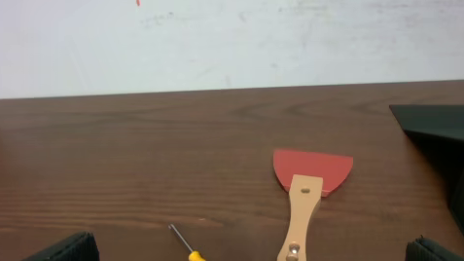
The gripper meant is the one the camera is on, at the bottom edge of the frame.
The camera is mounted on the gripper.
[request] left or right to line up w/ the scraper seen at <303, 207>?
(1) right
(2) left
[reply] 1
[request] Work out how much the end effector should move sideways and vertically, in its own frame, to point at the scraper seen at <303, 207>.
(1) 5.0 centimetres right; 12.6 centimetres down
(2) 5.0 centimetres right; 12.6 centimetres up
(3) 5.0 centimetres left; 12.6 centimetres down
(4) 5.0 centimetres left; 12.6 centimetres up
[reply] 1
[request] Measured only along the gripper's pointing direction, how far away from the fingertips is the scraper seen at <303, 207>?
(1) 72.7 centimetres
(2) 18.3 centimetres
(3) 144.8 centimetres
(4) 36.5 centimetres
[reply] 2
